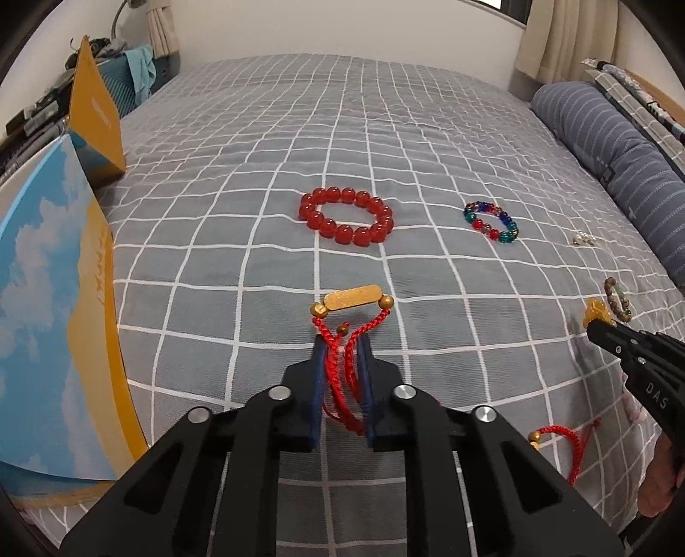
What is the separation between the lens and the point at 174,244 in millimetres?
179

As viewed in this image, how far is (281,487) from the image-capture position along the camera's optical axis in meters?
0.094

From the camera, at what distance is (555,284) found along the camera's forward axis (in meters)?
0.179

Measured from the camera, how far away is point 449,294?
0.167 metres

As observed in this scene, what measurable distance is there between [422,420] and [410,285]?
0.115 m

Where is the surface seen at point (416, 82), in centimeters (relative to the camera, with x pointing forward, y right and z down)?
(63.7, 24.2, -63.6)

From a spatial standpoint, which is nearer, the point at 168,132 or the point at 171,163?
the point at 171,163

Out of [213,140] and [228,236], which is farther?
[213,140]

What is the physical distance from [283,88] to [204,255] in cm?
62.4

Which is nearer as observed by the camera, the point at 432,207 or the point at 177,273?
the point at 177,273

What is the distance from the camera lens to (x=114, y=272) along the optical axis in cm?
15.7

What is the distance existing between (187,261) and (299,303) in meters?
0.092

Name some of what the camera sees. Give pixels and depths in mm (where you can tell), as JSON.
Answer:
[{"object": "red bead bracelet", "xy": [343, 233]}, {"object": "red cord bracelet", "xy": [352, 297]}, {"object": "striped bolster", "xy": [608, 150]}, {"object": "open blue-and-yellow box", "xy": [52, 300]}, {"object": "checked bedcover", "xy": [239, 266], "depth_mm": 169}]

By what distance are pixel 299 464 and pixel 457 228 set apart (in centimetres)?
21.2

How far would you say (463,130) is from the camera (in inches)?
17.46

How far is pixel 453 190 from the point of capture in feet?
0.853

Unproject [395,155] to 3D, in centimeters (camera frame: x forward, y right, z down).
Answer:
(30.4, 7.0, -16.0)

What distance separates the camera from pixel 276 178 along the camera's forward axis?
0.243m
